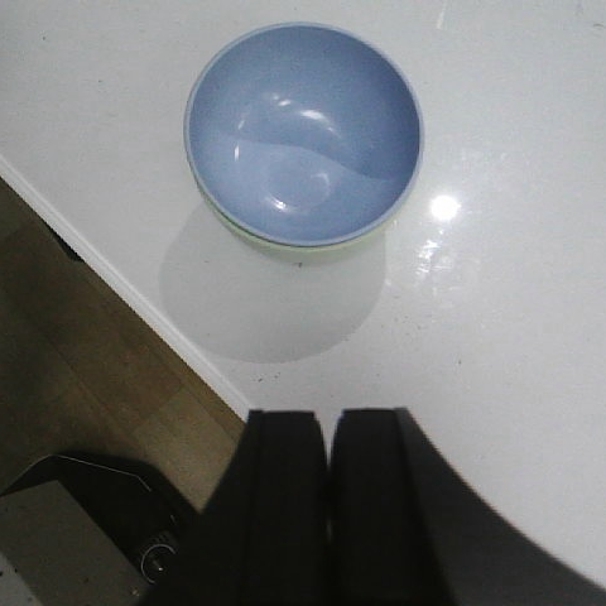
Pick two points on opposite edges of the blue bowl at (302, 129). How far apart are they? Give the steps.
Real span ≈ 13.5 cm
Edge pixels: (184, 135), (419, 135)
Apparent span = 419 - 184 = 235 px
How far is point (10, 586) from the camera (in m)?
0.637
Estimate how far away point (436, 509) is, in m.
0.083
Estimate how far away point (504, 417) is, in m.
0.364
